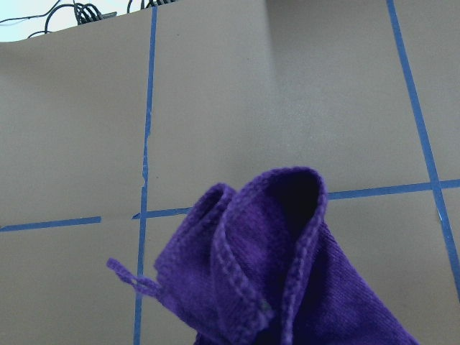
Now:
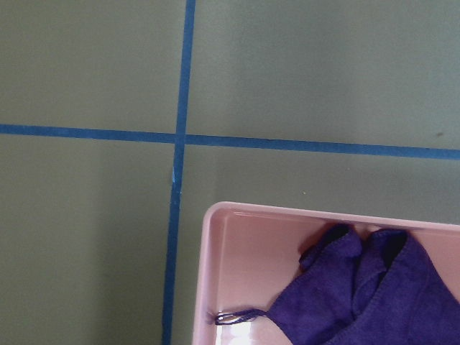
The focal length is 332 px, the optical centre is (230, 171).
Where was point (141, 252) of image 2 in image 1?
[431, 283]
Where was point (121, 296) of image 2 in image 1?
[424, 324]
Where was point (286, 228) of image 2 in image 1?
out of view
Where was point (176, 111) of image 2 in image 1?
[425, 164]
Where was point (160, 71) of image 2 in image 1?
[402, 137]
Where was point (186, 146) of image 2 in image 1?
[443, 190]
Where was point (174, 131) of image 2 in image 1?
[428, 180]
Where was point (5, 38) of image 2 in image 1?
[274, 136]
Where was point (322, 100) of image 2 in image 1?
out of view
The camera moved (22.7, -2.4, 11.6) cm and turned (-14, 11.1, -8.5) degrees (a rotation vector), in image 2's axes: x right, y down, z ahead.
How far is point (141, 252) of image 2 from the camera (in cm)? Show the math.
In image 1: (431, 283)
Lens distortion: small
Without the rotation = (431, 283) rotated by (14, -11.1, 8.5) degrees = (333, 212)
Shift in x = 333 - 141 = 192 px
Pixels from centre = 333 - 230 = 103 px
Depth = (focal length * move right - pixels from centre * move ahead) / shift = (332 * 22.7 - 103 * 11.6) / 192 = (7536.4 - 1194.8) / 192 = 6341.6 / 192 = 33.0 cm
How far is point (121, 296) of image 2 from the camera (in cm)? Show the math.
In image 1: (424, 324)
Lens distortion: small
Without the rotation = (424, 324) rotated by (14, -11.1, 8.5) degrees = (320, 244)
Shift in x = 320 - 121 = 199 px
Pixels from centre = 320 - 230 = 90 px
Depth = (focal length * move right - pixels from centre * move ahead) / shift = (332 * 22.7 - 90 * 11.6) / 199 = (7536.4 - 1044) / 199 = 6492.4 / 199 = 32.6 cm
